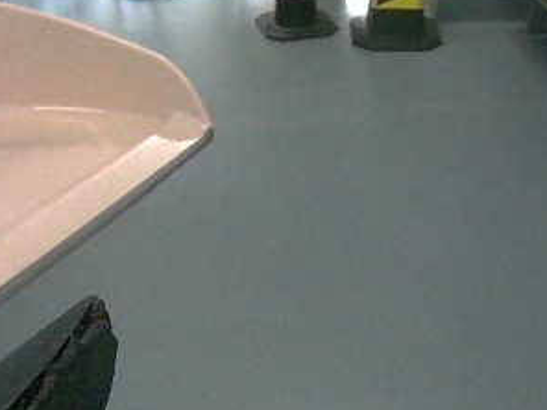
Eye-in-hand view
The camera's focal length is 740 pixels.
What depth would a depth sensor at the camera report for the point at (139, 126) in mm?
323 mm
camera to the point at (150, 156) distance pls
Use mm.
297 mm
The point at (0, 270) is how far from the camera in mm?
251 mm
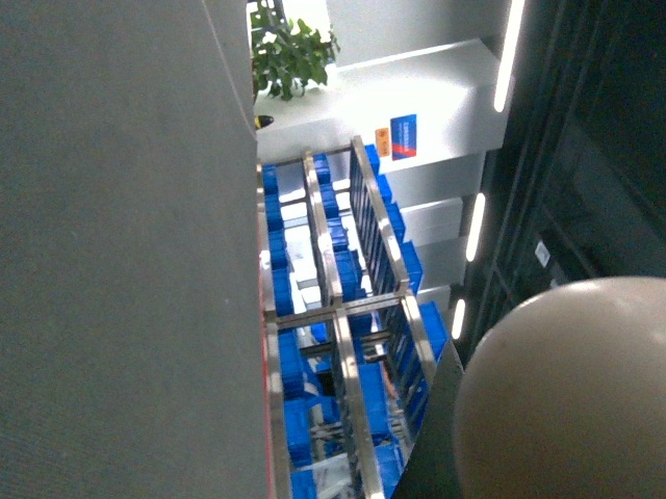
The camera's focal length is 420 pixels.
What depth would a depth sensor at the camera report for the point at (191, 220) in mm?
605 mm
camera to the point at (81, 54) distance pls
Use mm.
357 mm
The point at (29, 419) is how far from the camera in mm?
244 mm
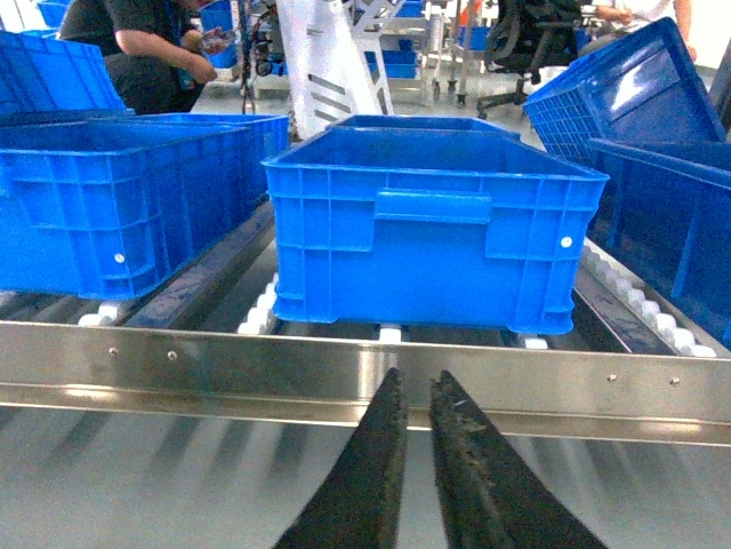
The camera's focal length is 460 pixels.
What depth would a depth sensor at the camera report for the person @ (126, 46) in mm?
1362 mm
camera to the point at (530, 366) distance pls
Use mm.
417 mm
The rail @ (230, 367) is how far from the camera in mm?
430 mm
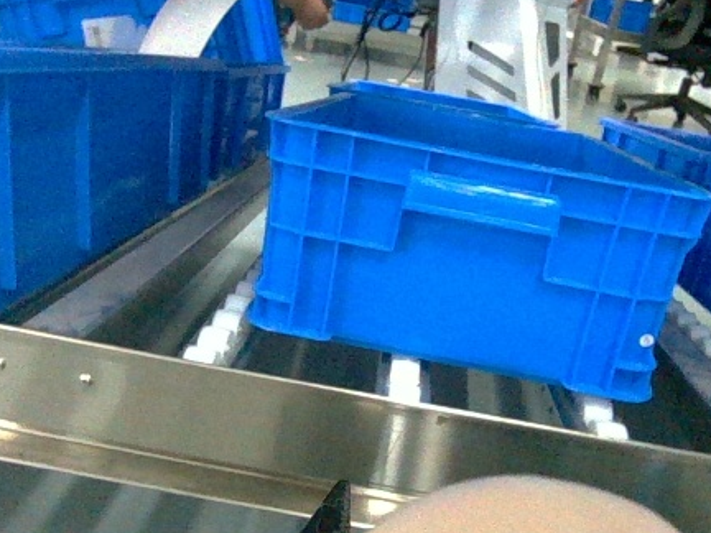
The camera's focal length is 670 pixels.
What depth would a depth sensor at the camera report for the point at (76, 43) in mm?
906 mm
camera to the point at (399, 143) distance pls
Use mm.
445 mm
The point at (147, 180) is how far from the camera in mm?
665 mm
